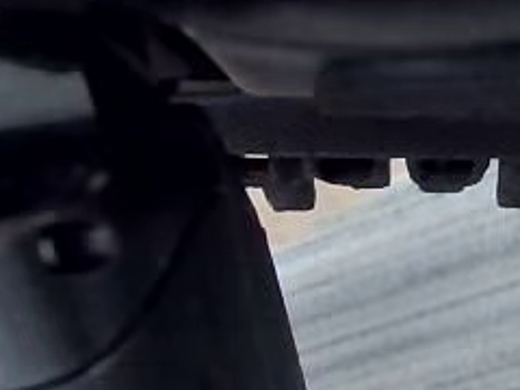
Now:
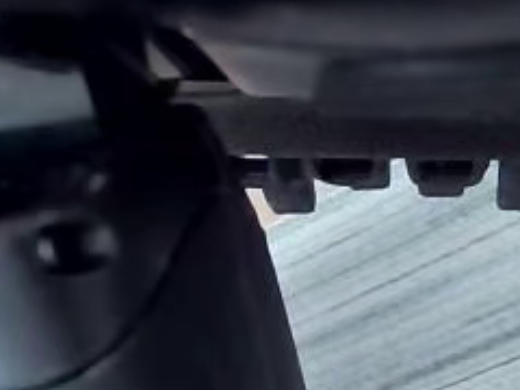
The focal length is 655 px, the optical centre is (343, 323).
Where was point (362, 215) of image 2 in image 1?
[338, 262]
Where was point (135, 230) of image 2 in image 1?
on the gripper
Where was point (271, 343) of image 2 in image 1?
on the gripper
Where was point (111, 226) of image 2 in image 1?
on the gripper
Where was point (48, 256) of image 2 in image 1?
on the gripper
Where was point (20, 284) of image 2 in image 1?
on the gripper
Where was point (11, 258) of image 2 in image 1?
on the gripper
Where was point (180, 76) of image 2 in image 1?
on the gripper
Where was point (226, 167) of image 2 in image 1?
on the gripper
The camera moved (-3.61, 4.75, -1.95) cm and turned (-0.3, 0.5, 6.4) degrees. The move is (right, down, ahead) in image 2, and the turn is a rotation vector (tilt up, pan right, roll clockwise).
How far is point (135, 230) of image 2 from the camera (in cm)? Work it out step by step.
Same point in image 1: it moves with the camera, so can't triangulate
Depth ≈ 5.1 cm
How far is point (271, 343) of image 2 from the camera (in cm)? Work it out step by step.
Same point in image 1: it moves with the camera, so can't triangulate
Depth ≈ 7.0 cm
